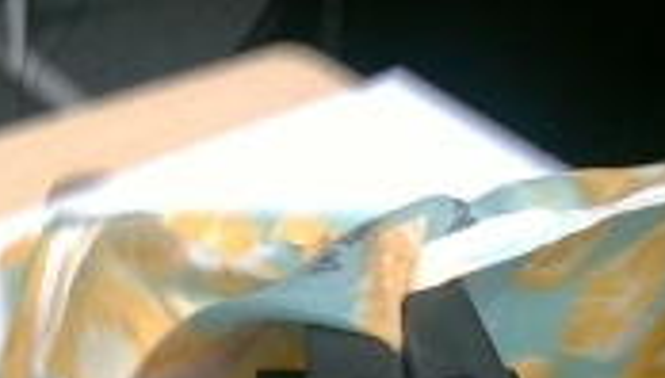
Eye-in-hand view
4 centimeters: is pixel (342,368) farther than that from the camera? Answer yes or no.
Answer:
Yes.
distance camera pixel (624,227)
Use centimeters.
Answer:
Roughly 18 centimeters.
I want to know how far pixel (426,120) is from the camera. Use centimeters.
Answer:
Roughly 53 centimeters.
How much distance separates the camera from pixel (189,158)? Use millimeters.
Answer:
Roughly 450 millimeters.
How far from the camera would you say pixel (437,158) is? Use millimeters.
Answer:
Roughly 496 millimeters.
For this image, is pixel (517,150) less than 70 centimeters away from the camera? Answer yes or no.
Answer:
Yes.
